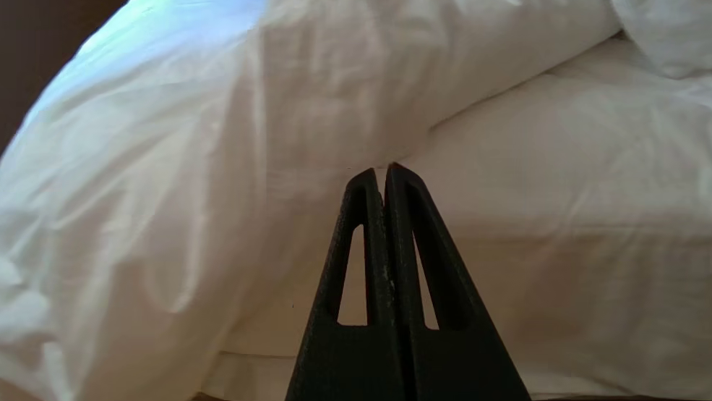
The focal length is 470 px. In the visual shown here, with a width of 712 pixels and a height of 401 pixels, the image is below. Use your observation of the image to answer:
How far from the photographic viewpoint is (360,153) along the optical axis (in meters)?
0.35

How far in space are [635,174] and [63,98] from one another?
0.55 m

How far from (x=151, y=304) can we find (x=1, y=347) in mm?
212

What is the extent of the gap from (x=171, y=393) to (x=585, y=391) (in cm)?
42.6

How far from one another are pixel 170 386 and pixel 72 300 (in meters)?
0.10

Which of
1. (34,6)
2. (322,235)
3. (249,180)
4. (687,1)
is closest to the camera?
(249,180)

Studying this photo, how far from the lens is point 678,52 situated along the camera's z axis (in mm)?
495

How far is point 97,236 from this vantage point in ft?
1.12

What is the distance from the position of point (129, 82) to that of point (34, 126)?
103 mm

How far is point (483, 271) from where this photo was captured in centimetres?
43.9

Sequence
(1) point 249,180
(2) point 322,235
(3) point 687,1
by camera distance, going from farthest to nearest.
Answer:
(3) point 687,1 > (2) point 322,235 > (1) point 249,180

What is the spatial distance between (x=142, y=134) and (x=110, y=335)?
16.0cm

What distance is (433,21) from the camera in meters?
0.39

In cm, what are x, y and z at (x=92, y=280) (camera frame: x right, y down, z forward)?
(-19.4, 5.9, 34.1)

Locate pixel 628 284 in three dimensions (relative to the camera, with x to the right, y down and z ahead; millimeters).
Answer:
(248, 77, 441)

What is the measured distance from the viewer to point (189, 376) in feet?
1.18

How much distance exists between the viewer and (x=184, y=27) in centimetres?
51.6

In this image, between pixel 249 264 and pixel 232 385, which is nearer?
pixel 249 264

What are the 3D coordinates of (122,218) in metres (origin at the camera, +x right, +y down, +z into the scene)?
(-0.169, 0.013, 0.337)

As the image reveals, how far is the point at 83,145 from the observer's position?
1.380 ft

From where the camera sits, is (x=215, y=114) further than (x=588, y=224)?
No

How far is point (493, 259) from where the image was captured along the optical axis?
0.43 m

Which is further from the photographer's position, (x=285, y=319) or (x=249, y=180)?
(x=285, y=319)
